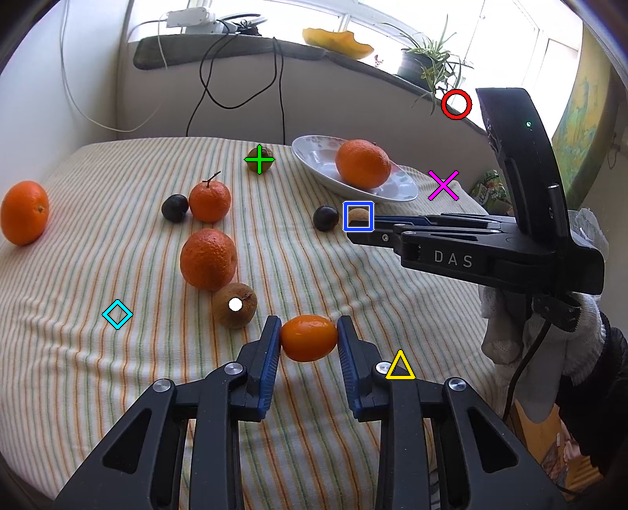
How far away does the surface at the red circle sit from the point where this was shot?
118.4 centimetres
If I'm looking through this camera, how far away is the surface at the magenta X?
43.4 centimetres
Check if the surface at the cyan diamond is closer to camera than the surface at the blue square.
yes
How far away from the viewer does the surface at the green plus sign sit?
25.9 centimetres
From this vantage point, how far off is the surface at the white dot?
12.3 centimetres
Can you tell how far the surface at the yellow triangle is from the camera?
14.5 centimetres
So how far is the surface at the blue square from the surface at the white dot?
12.0 centimetres
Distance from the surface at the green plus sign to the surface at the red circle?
172.6 centimetres
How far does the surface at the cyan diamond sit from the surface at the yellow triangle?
19.0 centimetres
